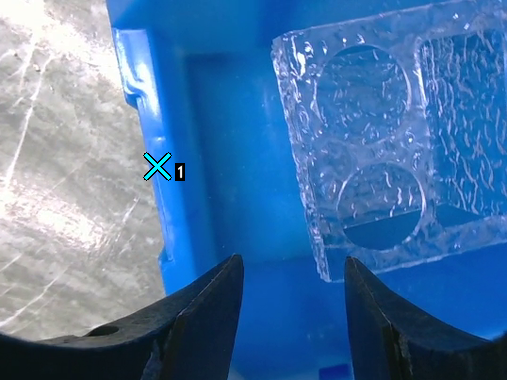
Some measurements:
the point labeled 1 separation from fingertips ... 7 centimeters
